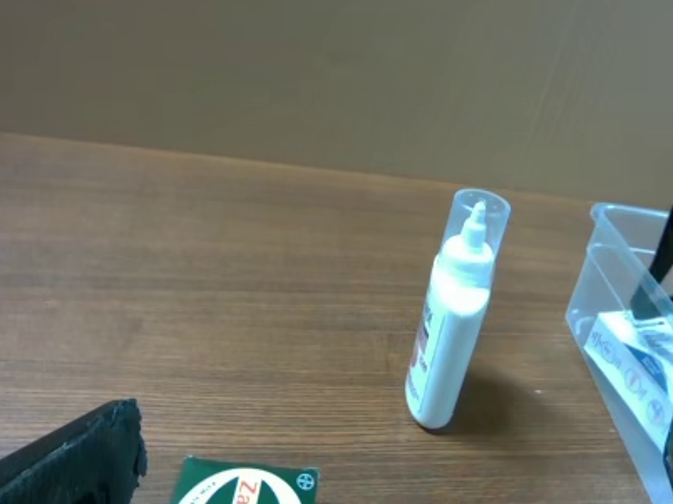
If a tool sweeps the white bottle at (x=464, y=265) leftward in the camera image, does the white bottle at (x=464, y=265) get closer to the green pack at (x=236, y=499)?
Yes.
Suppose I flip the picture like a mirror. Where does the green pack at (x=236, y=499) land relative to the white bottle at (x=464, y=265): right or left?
Right.
